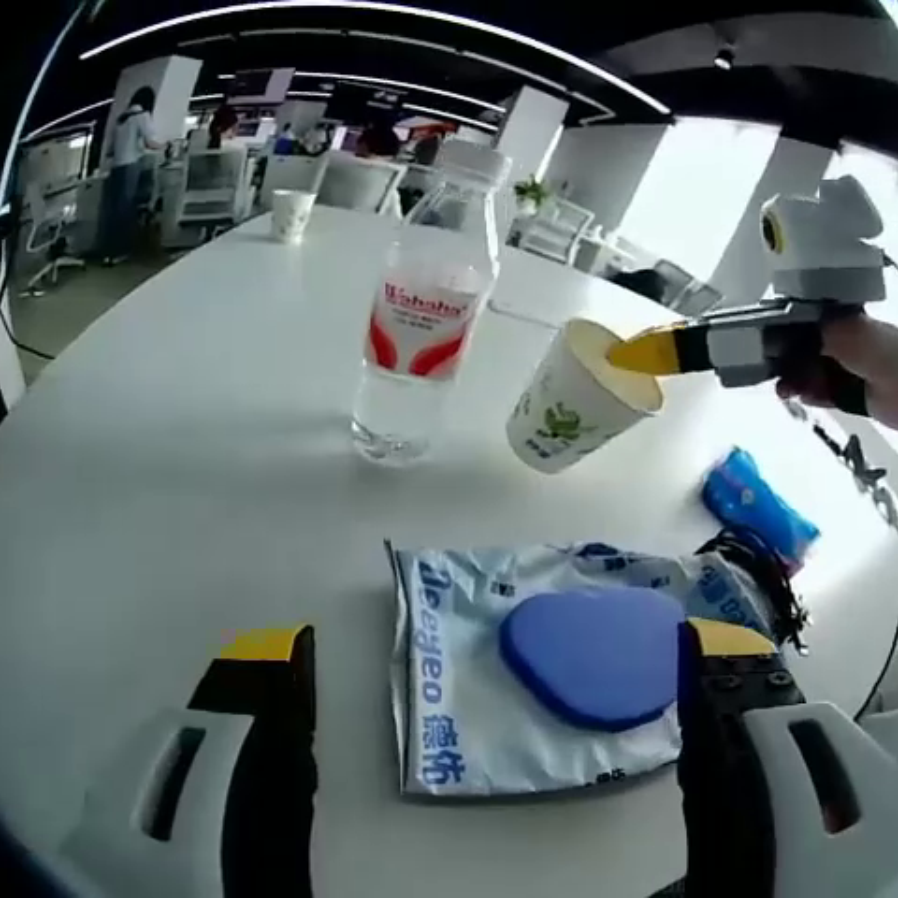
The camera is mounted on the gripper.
If the paper cup at (580, 401) slid into the bottle at (434, 289), which way would the bottle at (434, 289) get knocked from the camera's view, right or left? Answer: left
If the bottle at (434, 289) started tipping sideways toward the paper cup at (580, 401), which side of the bottle at (434, 289), left or right as the camera sees it, would need a brace? Answer: right
